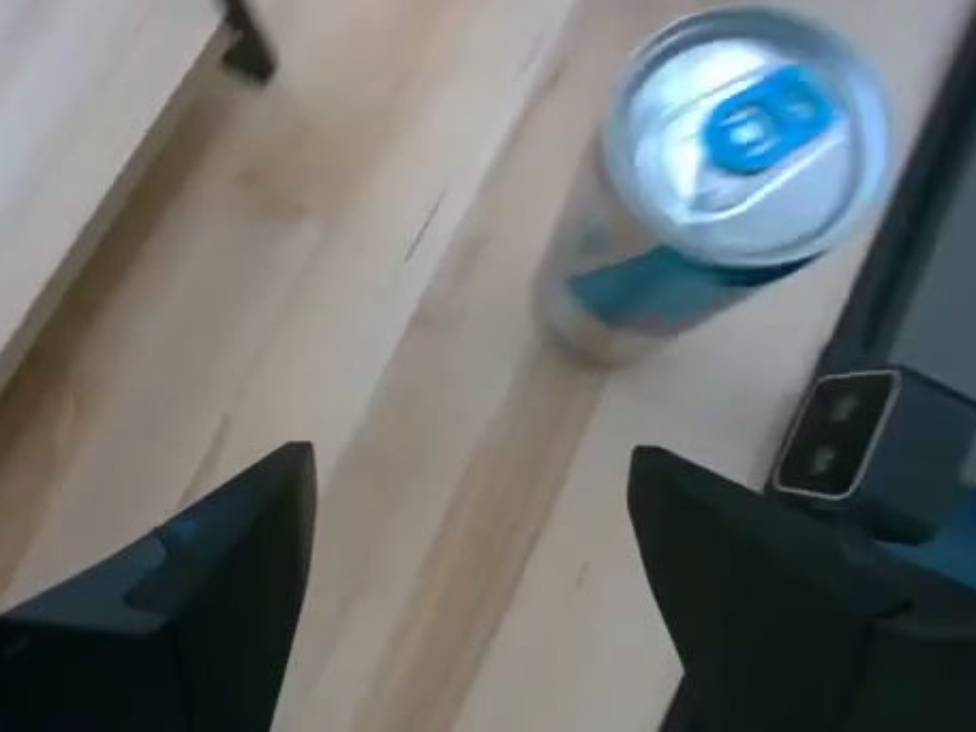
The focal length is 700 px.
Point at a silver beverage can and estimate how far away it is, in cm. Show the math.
Pixel: (735, 172)
Opposite edges: (632, 58), (756, 288)
Apparent size = sqrt((756 - 632)^2 + (288 - 58)^2) = 261 px
Physical size ≈ 5.0 cm
Distance from the camera = focal length * physical size / apparent size = 700 * 5.0 / 261 = 13.4 cm
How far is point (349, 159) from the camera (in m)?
0.271
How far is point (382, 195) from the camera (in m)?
0.268
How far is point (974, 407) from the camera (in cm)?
19.2
